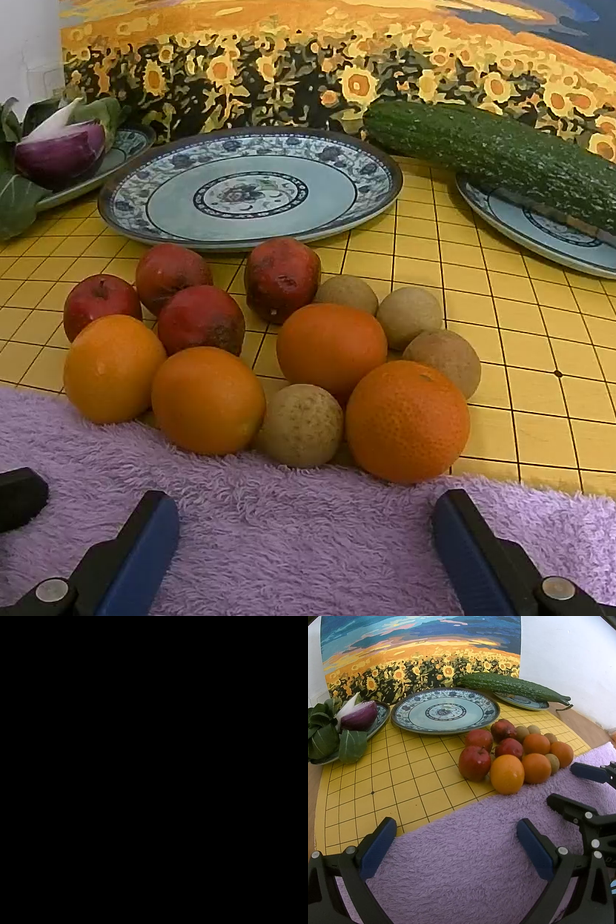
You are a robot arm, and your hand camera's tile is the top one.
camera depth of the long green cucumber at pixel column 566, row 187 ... 8.7 inches
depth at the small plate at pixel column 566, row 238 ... 9.5 inches
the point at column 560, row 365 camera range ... 6.5 inches
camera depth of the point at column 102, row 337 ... 5.2 inches
